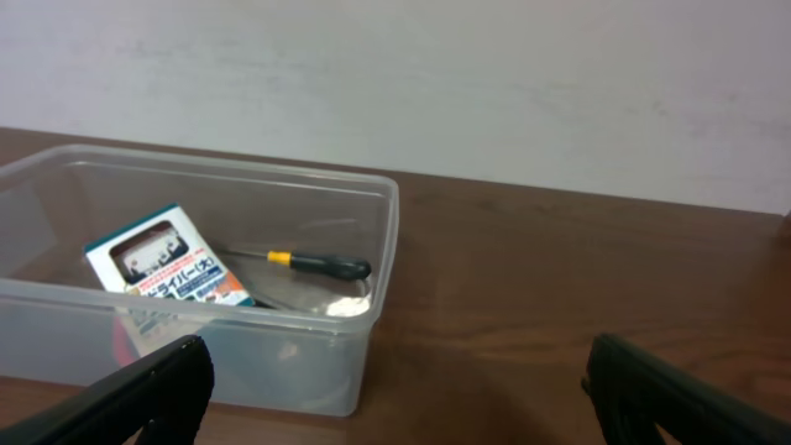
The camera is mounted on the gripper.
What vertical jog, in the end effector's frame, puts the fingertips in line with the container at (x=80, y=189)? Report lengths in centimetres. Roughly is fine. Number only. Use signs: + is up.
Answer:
-5
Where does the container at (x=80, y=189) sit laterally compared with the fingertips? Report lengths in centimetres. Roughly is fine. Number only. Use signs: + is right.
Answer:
-29
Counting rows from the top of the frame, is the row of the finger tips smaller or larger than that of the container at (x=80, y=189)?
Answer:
larger
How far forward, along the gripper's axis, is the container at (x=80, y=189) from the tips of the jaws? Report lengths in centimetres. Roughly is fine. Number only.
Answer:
27
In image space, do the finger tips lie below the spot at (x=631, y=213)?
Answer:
yes
